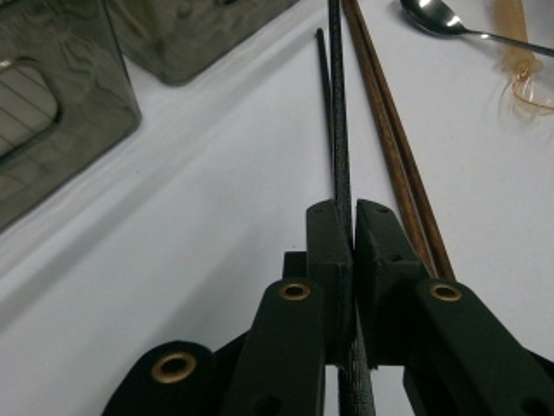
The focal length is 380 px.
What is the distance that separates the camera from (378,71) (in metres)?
0.224

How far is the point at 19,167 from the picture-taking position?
150 millimetres

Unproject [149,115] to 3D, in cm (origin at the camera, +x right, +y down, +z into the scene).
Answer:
(-6.4, -4.7, 19.8)

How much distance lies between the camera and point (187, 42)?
190 mm

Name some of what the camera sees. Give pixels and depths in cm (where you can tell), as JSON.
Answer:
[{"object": "brown chopsticks", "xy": [397, 148], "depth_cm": 20.1}, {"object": "black chopstick", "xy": [340, 122]}]

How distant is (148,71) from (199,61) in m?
0.030

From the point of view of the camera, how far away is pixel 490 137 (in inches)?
8.32

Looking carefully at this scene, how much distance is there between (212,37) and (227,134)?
0.053 meters

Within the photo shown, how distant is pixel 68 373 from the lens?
0.141m

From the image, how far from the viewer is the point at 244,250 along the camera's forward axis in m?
0.168

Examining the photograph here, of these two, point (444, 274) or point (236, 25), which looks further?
point (236, 25)

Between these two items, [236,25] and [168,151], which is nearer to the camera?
[168,151]

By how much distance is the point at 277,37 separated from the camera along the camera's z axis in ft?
0.768

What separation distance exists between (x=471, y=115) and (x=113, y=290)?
21.3cm

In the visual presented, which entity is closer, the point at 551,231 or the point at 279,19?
the point at 551,231

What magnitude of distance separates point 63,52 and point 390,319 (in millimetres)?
138

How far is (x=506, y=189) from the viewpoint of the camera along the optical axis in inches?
7.65

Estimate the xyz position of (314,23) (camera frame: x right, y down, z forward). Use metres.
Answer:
(0.025, -0.121, 0.244)
